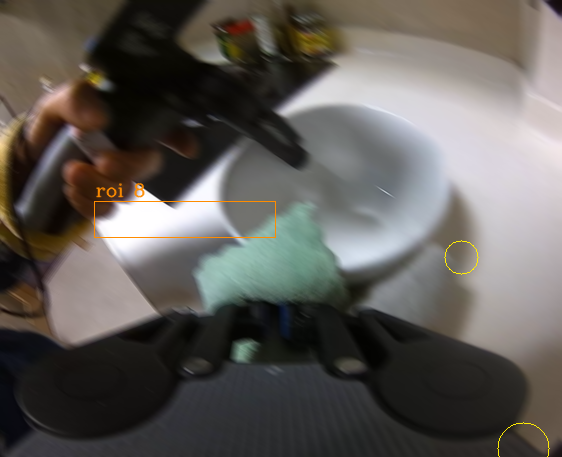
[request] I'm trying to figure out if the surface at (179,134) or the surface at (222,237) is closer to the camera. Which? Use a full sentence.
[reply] Of the surface at (179,134) and the surface at (222,237), the lower depth value goes to the surface at (179,134).
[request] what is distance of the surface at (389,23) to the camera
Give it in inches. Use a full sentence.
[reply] Looking through the camera, the surface at (389,23) is about 15.0 in away.
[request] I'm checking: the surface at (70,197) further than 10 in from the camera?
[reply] no
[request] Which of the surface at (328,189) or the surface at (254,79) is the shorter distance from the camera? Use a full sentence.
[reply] Looking at the surface at (328,189) and the surface at (254,79), the camera sits closer to the surface at (328,189).
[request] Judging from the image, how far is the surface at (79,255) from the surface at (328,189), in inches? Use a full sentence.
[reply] The surface at (328,189) lies at a distance from the surface at (79,255) of about 78.9 in.
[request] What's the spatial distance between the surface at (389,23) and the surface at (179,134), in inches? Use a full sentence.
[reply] In the real scene, the surface at (389,23) and the surface at (179,134) are separated by 20.4 in, point to point.
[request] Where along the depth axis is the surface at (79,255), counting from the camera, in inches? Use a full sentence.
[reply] The surface at (79,255) sits 61.5 in from the camera.
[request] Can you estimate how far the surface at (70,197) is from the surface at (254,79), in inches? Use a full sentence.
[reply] The straight-line distance between the surface at (254,79) and the surface at (70,197) is 16.6 in.
